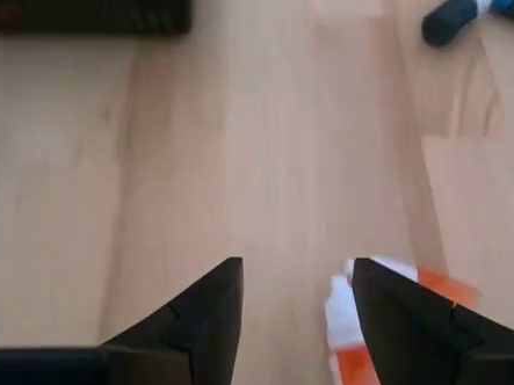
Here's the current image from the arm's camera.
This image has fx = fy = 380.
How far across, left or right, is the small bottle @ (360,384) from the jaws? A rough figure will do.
Looks like 1 in to the right.
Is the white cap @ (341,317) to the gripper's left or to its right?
Going by the photo, right.
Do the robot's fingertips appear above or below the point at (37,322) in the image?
In the image, the robot's fingertips are above the point at (37,322).
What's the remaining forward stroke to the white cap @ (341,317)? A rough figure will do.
1 in along the approach axis.
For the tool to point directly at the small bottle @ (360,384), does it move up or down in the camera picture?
Should be down.
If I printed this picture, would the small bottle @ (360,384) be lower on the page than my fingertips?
Yes.
